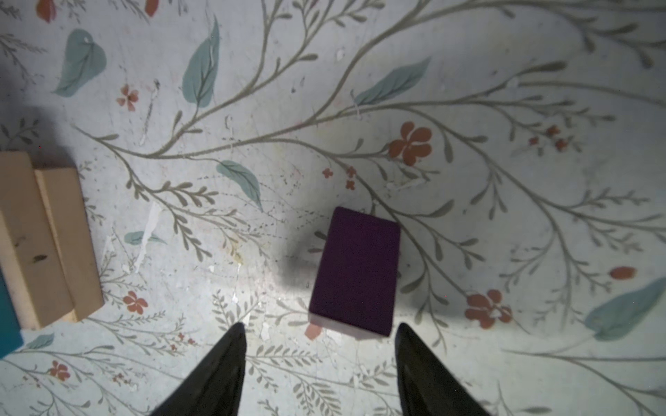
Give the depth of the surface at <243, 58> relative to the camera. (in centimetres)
9.5 cm or so.

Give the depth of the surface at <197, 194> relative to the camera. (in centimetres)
It's 11.1 cm away.

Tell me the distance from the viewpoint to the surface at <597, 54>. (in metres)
The depth is 0.078 m.

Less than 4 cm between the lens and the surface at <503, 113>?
No

